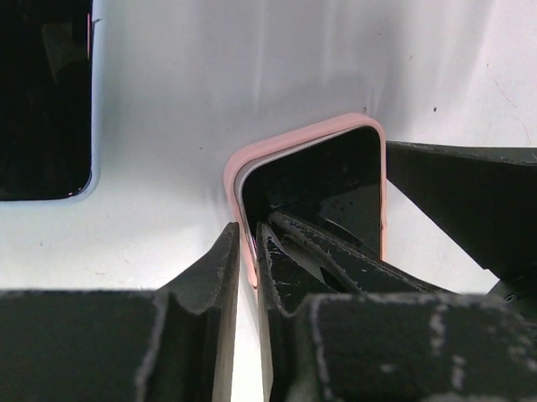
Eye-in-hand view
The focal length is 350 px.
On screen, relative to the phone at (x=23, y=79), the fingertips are lower.
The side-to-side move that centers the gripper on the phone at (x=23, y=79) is 7 centimetres to the left.
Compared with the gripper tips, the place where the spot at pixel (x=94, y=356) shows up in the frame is lower.
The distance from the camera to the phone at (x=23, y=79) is 10 centimetres.
